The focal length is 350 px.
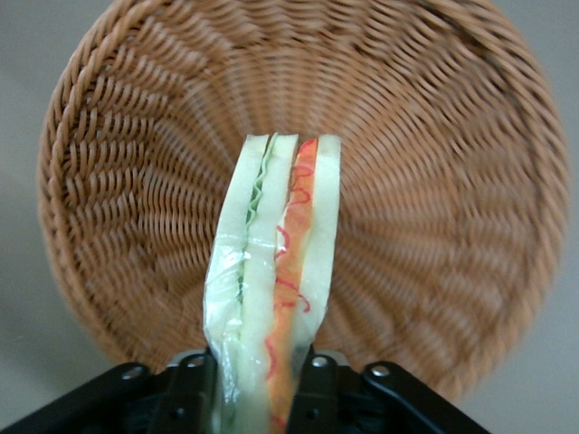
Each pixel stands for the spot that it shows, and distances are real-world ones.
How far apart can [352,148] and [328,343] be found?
5.52 inches

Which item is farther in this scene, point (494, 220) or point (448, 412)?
point (494, 220)

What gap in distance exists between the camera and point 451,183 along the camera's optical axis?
225mm

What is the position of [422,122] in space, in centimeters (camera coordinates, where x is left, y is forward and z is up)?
(-8.2, 22.0, 6.2)

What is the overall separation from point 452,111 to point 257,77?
4.75 inches

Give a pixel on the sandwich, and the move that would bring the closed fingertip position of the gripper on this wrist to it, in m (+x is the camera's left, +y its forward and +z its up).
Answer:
[276,271], offset (-0.006, -0.034, 0.034)

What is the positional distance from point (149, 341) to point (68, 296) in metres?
0.059

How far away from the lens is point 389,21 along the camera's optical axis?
188 millimetres

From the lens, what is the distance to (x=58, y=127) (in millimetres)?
189

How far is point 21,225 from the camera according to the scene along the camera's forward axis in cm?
26.8

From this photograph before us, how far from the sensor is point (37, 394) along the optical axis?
0.303 metres

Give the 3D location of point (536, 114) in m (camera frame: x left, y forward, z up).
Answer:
(-0.123, 0.175, 0.054)

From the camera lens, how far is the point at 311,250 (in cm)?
13.5

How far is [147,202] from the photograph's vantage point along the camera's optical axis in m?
0.241

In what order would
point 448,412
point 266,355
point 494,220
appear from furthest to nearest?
point 494,220 → point 266,355 → point 448,412

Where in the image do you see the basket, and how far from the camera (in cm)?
(434, 181), 22.6 cm

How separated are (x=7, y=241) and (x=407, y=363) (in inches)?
12.28

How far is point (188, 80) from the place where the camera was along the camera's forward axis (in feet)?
0.723

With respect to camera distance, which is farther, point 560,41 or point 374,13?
point 560,41
